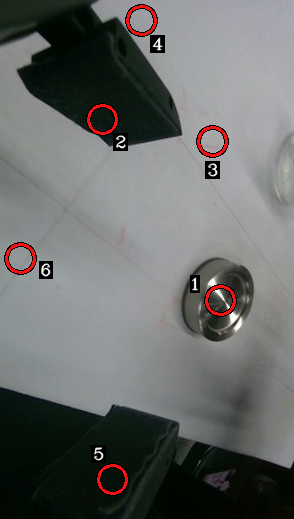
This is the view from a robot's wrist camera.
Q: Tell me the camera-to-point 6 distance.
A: 0.146 m.
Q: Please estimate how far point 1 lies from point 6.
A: 0.159 m.
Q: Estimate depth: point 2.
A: 0.071 m.
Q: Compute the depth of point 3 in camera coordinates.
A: 0.206 m.
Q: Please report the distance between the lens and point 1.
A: 0.226 m.
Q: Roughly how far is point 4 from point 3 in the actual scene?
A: 0.089 m.
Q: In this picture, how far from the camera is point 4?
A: 0.156 m.
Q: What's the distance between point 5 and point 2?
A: 0.092 m.
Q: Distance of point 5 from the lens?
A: 0.064 m.
